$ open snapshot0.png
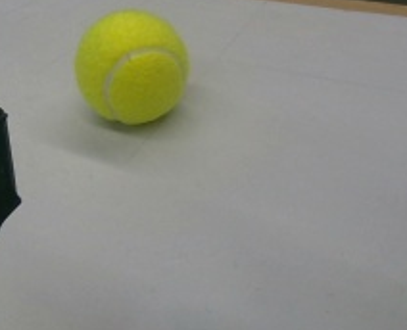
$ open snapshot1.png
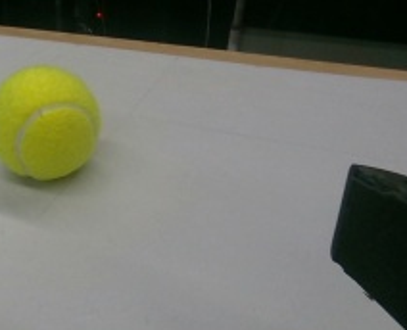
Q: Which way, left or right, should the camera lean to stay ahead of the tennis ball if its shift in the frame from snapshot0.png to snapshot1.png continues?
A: Left.
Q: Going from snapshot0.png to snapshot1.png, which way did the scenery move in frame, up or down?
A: Down.
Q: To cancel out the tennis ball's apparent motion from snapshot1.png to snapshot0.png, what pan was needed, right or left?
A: Right.
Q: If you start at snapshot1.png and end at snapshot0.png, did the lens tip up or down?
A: Down.
